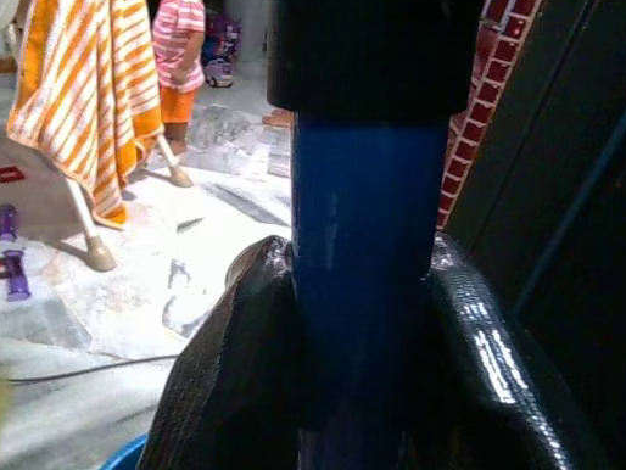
Q1. Quick check: how far is the orange striped towel at (82, 67) from the point at (549, 113)?
A1. 1046 millimeters.

Q2. What is the distance between the camera and the orange striped towel at (82, 67)?
A2. 1130 millimeters.

Q3. Give the 3D distance separating the point at (440, 267) and the point at (111, 326).
A3. 1153 millimeters.

Q4. How far is the point at (78, 106) from where the picture was taken?
A4. 1156 millimeters.

Q5. More than 2000 millimeters between the camera and the point at (111, 326)? Return a boolean.
A5. False

Q6. Give the depth of the point at (549, 113) relative to the camera.
A6. 462 millimeters.

Q7. How far is it from the point at (104, 342) over to the point at (485, 207)?
A7. 878 millimeters.

Q8. how far away is the point at (485, 207) from the camera in this shot
A8. 519 millimeters.

